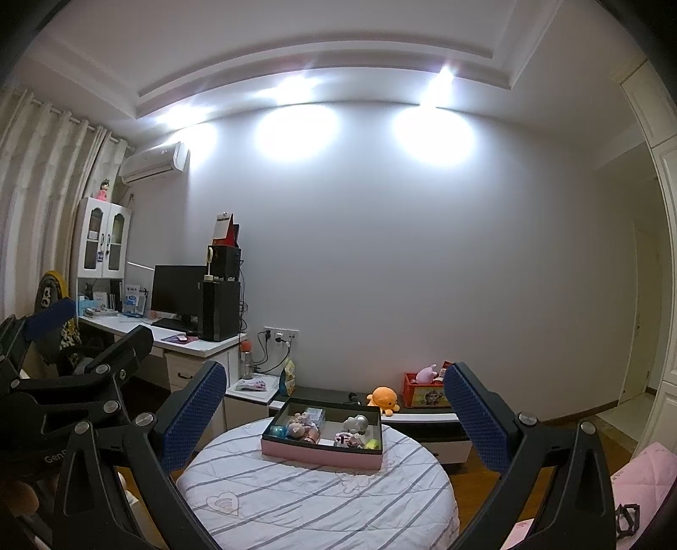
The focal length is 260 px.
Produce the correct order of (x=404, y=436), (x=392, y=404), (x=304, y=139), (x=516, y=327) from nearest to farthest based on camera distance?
(x=404, y=436) → (x=392, y=404) → (x=516, y=327) → (x=304, y=139)

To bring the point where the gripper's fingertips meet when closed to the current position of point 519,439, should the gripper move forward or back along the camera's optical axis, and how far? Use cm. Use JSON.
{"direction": "back", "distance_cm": 6.6}

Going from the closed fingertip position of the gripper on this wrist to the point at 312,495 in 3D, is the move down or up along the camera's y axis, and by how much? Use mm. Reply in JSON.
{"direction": "down", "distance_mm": 355}

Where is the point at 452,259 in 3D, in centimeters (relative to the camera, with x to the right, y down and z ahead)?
(77.8, -20.2, 157.3)

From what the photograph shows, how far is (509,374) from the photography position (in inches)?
59.61

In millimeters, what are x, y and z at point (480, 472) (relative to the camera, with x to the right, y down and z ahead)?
(917, 1132, 1130)

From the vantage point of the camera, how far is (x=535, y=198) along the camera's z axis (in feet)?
4.83

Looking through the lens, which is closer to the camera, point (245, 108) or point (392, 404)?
point (392, 404)

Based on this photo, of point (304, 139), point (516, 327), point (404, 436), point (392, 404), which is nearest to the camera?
point (404, 436)

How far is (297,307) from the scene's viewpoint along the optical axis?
169.2 centimetres

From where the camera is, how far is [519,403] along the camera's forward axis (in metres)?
1.49

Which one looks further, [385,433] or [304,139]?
[304,139]

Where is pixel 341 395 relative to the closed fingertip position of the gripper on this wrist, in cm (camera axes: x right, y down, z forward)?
(5.3, 63.1, 142.9)

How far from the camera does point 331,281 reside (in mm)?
1665

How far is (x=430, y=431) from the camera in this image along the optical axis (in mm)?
1225

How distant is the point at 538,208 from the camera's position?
147.3 cm

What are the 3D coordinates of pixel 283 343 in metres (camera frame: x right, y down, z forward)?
(-0.329, 0.352, 1.685)

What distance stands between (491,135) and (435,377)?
185.7cm

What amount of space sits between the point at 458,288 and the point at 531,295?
62.3 cm

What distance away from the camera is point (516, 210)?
1.50 metres

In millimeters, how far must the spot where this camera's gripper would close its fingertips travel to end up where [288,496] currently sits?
436

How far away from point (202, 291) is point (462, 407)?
5.100 ft

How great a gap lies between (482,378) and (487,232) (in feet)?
3.32

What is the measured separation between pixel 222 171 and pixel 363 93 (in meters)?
1.25

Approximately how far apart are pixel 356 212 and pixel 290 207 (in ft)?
1.48

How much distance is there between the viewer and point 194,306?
1601mm

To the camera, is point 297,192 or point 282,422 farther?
point 297,192
